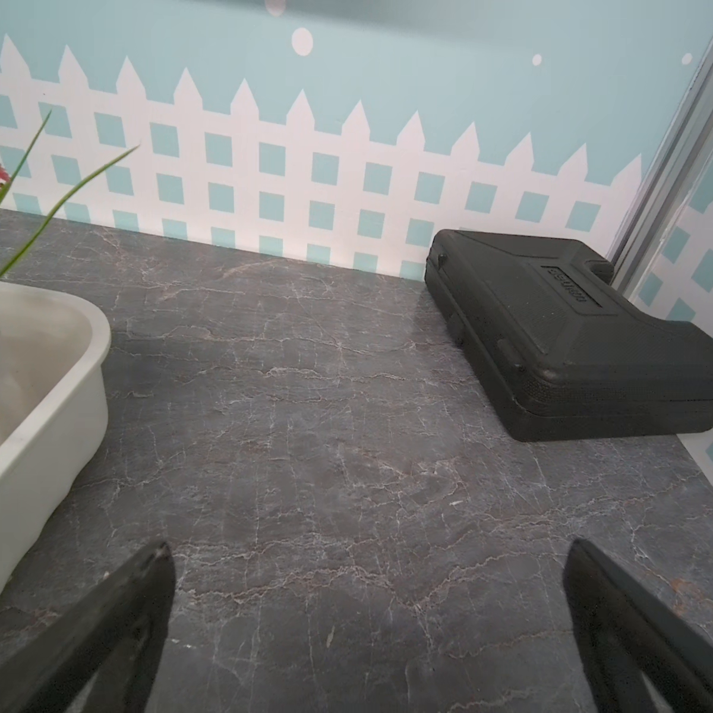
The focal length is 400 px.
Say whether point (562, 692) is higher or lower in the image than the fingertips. lower
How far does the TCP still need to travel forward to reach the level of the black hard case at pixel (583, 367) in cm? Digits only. 16.8
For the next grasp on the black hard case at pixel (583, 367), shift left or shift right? right
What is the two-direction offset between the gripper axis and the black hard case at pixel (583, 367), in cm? 13.8 to the right; 4.0 down
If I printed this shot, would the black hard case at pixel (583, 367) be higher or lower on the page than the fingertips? higher
